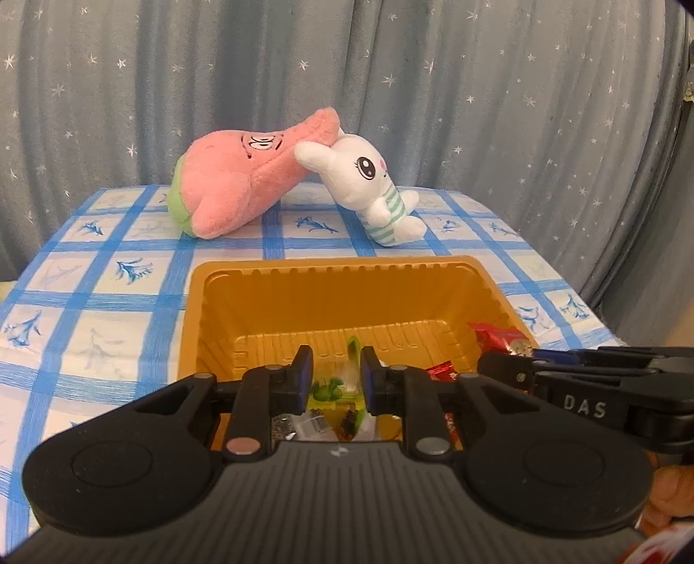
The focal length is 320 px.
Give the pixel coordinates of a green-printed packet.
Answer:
(332, 388)

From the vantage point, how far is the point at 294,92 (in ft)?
1.57

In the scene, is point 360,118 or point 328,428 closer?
point 328,428

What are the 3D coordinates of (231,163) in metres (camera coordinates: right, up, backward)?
(-0.124, 0.128, -0.346)

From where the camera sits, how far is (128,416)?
0.199ft

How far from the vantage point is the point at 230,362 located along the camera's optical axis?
24.7 cm

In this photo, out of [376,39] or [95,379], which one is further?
[376,39]

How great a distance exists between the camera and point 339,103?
530 mm

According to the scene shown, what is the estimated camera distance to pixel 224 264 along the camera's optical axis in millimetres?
252

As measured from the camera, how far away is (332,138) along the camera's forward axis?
36.8 centimetres

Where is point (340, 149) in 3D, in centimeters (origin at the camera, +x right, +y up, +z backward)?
(0.3, 14.6, -36.1)

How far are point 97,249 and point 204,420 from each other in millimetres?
400

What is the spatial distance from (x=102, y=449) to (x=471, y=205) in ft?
2.23

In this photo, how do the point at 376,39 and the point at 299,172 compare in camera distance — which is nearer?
the point at 299,172

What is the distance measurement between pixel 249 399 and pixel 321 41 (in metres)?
0.54

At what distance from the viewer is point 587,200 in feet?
2.66

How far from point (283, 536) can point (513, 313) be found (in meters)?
0.27

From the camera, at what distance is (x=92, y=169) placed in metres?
0.50
